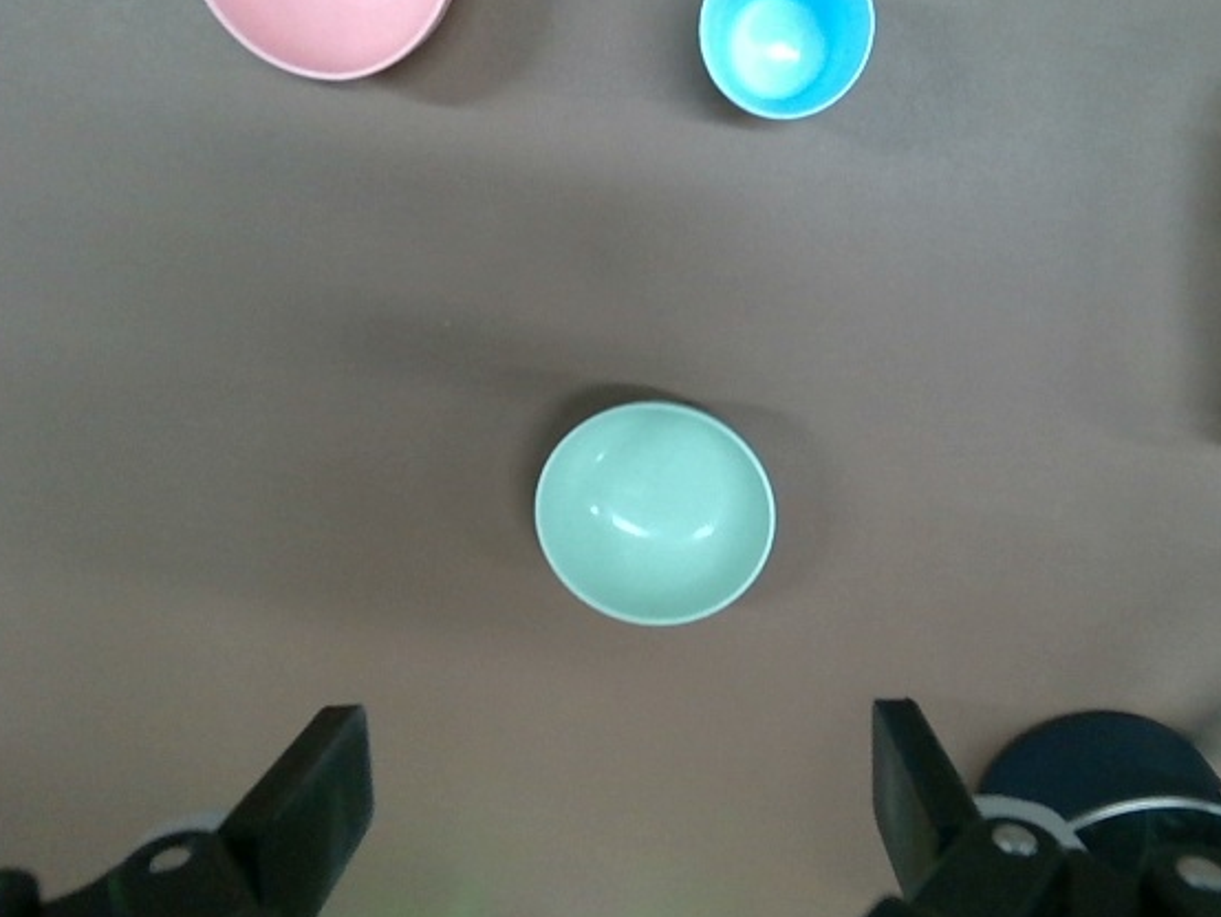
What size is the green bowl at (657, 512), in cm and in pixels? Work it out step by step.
Actual span ≈ 14.0 cm
Edge pixels: (536, 513), (774, 513)
Span in pixels = 774 − 536 = 238 px
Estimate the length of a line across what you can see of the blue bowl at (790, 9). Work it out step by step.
Actual span ≈ 8.0 cm
Edge pixels: (699, 26), (873, 26)
Span in pixels = 873 − 699 = 174 px
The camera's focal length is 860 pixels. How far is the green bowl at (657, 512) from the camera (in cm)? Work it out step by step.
Depth = focal length × actual span ÷ span in pixels = 860 × 14.0 ÷ 238 = 50.6 cm
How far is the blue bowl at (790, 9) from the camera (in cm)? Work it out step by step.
Depth = focal length × actual span ÷ span in pixels = 860 × 8.0 ÷ 174 = 39.5 cm
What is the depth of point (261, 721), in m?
0.601
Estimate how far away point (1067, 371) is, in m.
0.487
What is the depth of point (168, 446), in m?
0.542
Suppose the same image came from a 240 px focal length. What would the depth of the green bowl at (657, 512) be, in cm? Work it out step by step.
Depth = focal length × actual span ÷ span in pixels = 240 × 14.0 ÷ 238 = 14.1 cm
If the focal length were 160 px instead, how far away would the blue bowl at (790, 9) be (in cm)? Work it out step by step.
Depth = focal length × actual span ÷ span in pixels = 160 × 8.0 ÷ 174 = 7.4 cm
